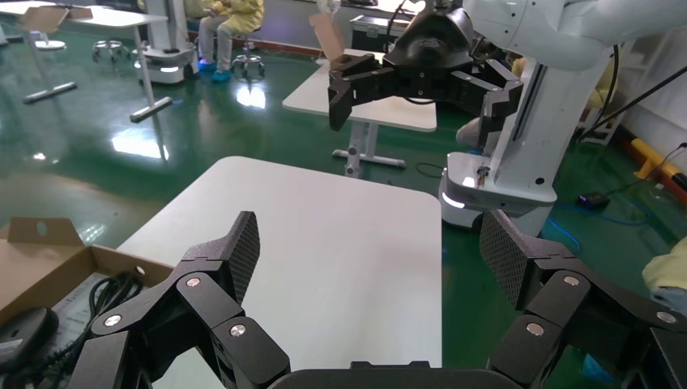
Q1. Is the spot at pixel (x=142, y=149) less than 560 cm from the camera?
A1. Yep

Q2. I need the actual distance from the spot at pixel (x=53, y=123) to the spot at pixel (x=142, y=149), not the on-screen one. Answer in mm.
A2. 850 mm

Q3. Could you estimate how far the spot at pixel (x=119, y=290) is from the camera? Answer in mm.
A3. 551 mm

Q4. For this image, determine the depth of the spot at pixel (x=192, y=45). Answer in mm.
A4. 3648 mm

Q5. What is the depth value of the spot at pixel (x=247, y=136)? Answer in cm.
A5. 274.8 cm

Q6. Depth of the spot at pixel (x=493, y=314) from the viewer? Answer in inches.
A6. 63.3 in

